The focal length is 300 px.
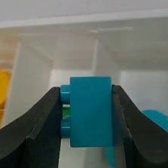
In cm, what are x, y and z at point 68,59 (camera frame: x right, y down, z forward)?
(-1.6, -2.7, 33.1)

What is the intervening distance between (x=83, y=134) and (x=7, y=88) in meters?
0.215

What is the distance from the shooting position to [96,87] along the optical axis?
0.445 feet

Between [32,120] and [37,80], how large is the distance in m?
0.225

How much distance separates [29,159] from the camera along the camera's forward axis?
77 mm

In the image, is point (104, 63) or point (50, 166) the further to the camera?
point (104, 63)

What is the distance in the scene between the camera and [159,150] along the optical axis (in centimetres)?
7.2

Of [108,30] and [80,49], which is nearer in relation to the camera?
[108,30]

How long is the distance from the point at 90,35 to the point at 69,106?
0.127 m

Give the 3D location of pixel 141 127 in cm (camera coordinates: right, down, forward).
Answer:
(1.8, 1.3, 9.2)

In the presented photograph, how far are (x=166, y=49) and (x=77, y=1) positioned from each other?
14.7 centimetres

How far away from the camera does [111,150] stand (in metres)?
0.256

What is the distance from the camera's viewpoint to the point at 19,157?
0.072m

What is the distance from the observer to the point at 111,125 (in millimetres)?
134

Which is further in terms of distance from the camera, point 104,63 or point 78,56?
point 78,56

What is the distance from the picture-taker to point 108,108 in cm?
13.4

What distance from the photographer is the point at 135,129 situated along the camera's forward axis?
91 millimetres

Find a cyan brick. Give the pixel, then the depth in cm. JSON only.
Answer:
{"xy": [91, 110], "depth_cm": 13.5}
